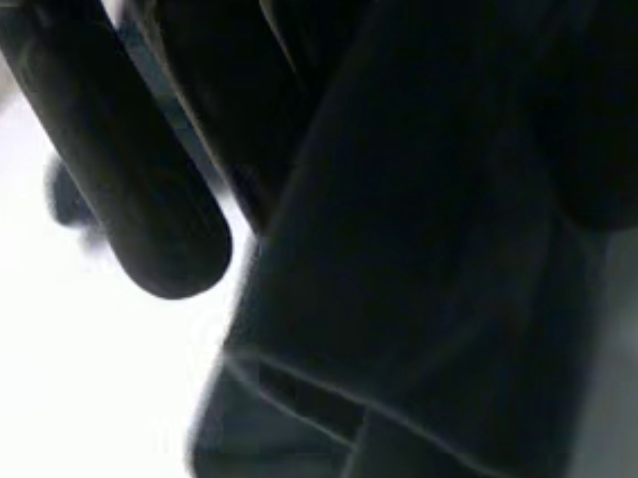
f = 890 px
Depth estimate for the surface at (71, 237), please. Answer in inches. 18.8 inches
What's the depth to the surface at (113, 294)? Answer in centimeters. 40.8 centimeters
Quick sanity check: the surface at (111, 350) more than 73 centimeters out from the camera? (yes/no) no
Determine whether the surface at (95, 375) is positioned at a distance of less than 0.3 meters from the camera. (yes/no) no
